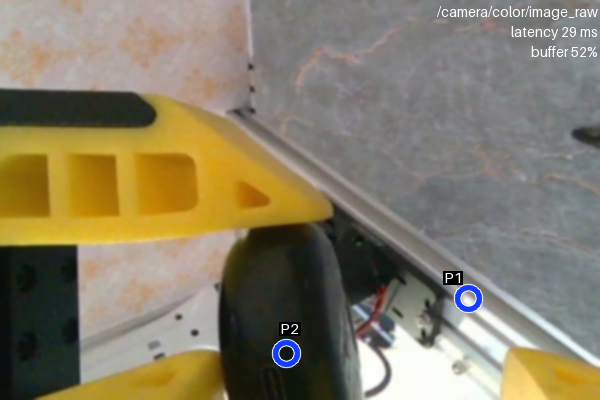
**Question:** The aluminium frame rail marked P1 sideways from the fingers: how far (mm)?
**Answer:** 85 to the right

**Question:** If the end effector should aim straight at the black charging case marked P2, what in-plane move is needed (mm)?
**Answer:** 12 to the left; 7 up

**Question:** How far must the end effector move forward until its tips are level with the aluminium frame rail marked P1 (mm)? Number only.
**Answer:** 281

